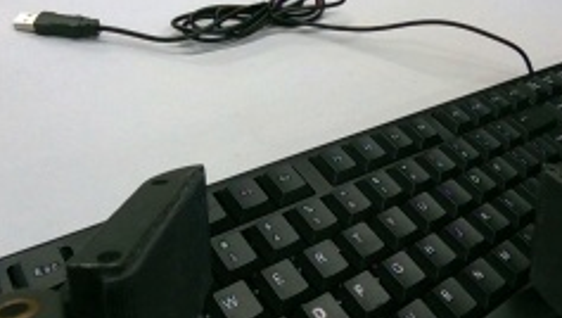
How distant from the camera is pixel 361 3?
0.417 m

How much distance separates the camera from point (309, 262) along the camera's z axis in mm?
189

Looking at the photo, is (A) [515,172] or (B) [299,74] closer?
(A) [515,172]

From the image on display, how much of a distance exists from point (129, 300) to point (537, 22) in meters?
0.477

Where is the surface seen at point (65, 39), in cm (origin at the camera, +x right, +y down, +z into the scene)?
(-12.5, -7.0, 31.4)

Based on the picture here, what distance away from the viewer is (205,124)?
274 mm

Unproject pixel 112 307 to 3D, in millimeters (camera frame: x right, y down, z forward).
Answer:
(-22, 20, 70)

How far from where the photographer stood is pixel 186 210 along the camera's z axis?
9.3 centimetres

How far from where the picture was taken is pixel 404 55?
1.189ft

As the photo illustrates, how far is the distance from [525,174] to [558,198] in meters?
0.175

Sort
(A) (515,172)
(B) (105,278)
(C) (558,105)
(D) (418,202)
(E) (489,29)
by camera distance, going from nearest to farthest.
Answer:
(B) (105,278) < (D) (418,202) < (A) (515,172) < (C) (558,105) < (E) (489,29)

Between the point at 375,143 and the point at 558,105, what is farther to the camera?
the point at 558,105

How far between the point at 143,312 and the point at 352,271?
0.129 m

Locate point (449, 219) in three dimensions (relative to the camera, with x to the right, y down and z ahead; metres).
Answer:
(0.074, 0.027, 0.221)

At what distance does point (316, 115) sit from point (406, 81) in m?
0.081

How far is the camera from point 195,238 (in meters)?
0.098

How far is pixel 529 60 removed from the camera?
0.357 metres

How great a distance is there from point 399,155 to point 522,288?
83mm

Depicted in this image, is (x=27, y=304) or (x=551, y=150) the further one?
(x=551, y=150)

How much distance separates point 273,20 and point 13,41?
156mm

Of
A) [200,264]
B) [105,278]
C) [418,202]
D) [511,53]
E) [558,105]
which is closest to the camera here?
[105,278]

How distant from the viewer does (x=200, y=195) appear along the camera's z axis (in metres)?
0.103

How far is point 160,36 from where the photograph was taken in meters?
0.332
